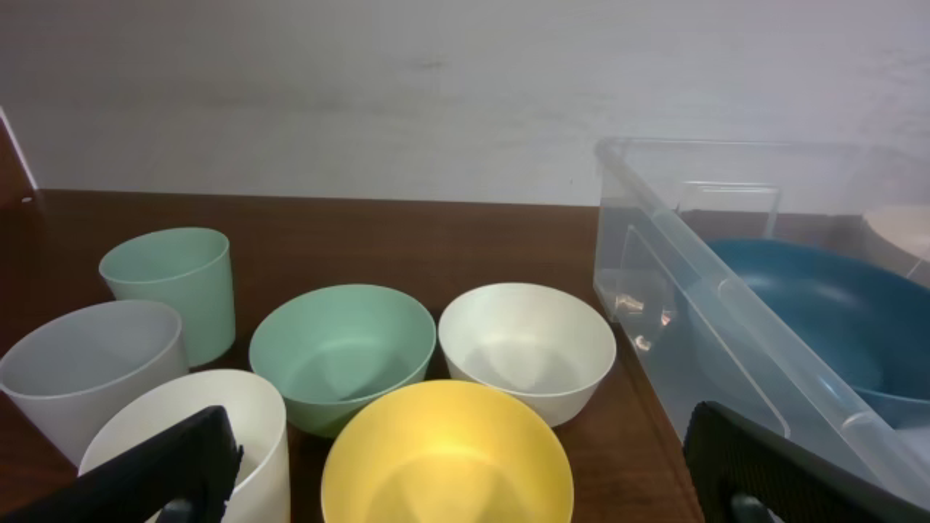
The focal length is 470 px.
sideways and up-down gripper shift to the yellow bowl near (446, 456): left by 11 mm and down by 157 mm
the white cup near (102, 355) fingertip range: 279 mm
the yellow bowl near (446, 456) forward separation from fingertips along the gripper's pointing direction: 132 mm
lateral correction for the white bowl near (528, 342): right by 50 mm
the white bowl near (528, 342) forward separation from fingertips along the gripper's pointing direction: 242 mm
